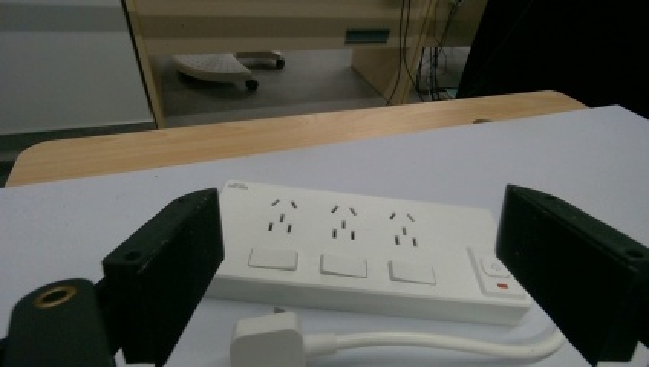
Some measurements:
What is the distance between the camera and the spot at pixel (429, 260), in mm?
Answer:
221 millimeters.
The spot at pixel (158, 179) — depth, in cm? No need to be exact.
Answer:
28 centimeters.
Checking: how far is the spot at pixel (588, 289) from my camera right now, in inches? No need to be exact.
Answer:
3 inches.
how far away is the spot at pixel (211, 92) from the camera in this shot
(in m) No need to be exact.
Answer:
1.74 meters.
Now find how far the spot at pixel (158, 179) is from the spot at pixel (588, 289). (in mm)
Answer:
295 millimeters.
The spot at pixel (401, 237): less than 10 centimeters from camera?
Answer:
No.
